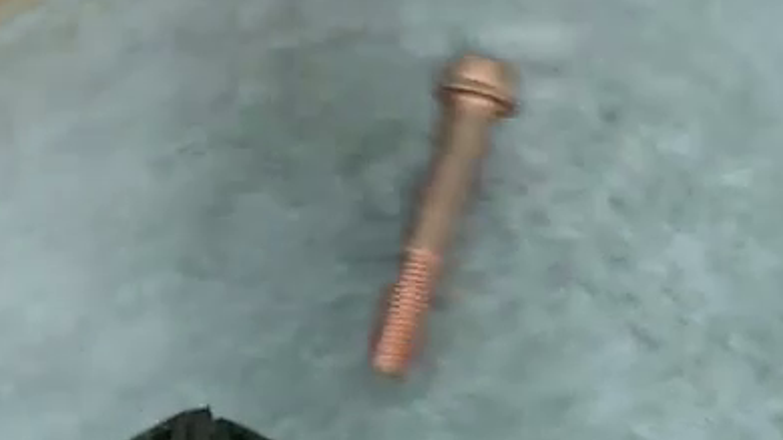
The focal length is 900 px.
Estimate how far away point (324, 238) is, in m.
0.219
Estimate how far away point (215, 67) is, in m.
0.224
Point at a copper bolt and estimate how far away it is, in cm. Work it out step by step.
Position in the image: (478, 87)
Endpoints: (385, 372), (489, 59)
Size in the image = √((489 - 385)² + (372 - 59)²) = 330 px
Real size ≈ 7.5 cm
Distance = focal length × real size / size in the image = 900 × 7.5 / 330 = 20.5 cm
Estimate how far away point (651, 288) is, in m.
0.216
